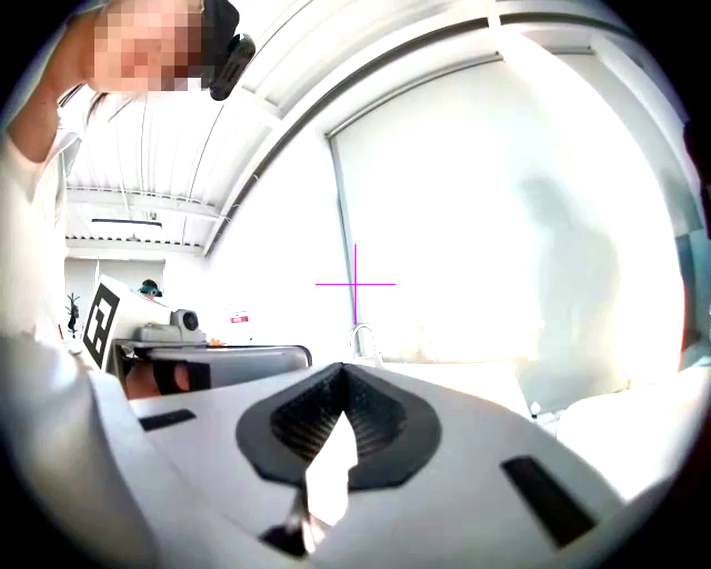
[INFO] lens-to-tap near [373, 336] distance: 0.64 metres
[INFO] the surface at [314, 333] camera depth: 0.95 metres
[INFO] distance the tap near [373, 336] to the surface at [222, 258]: 2.79 metres
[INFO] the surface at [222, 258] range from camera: 2.29 metres
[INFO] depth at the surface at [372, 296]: 0.88 metres
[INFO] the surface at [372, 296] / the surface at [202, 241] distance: 3.89 metres
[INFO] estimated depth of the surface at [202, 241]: 2.77 metres
